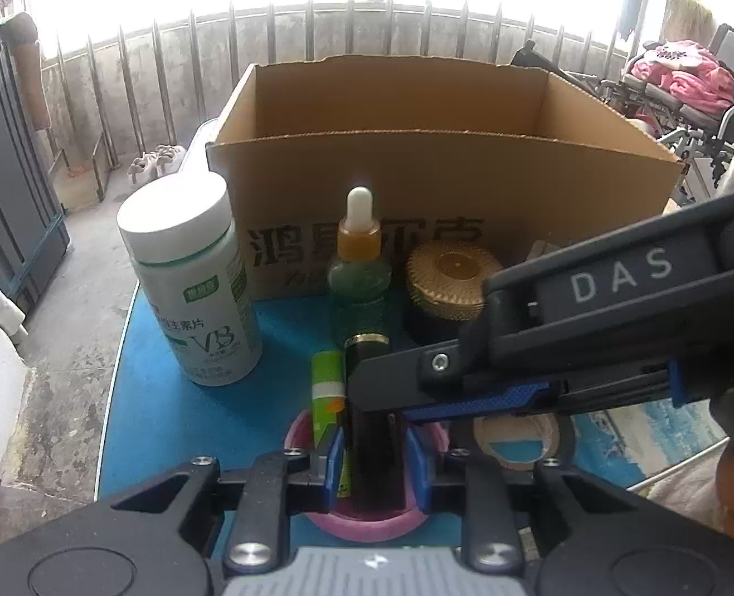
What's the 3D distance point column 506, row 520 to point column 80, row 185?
Roughly 162.9 cm in a straight line.

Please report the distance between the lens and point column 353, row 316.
Maybe 20.0 cm.

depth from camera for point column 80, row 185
It's about 121.6 cm away.

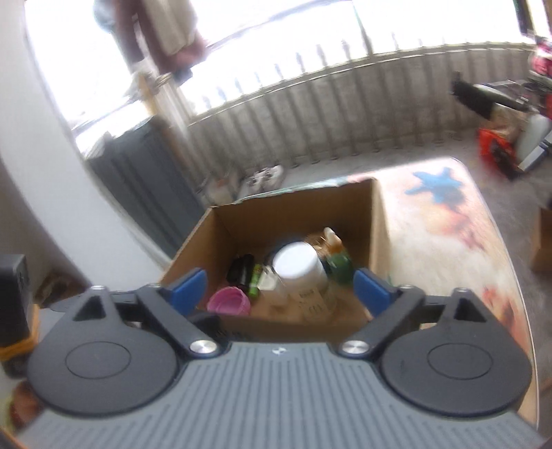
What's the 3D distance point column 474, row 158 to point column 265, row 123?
Roughly 151.7 cm in a straight line.

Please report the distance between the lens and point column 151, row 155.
Maybe 127.4 cm.

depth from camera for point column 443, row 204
It's about 41.5 cm away.

